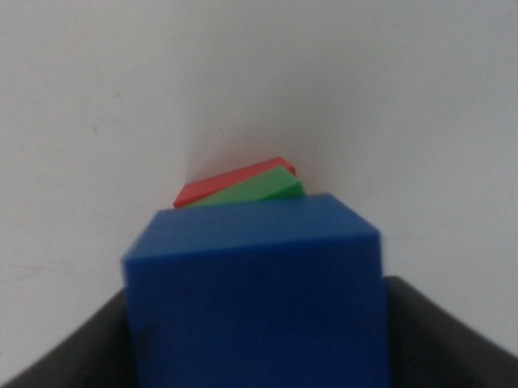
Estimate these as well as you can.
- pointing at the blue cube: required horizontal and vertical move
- 0.003 metres to the left and 0.017 metres up
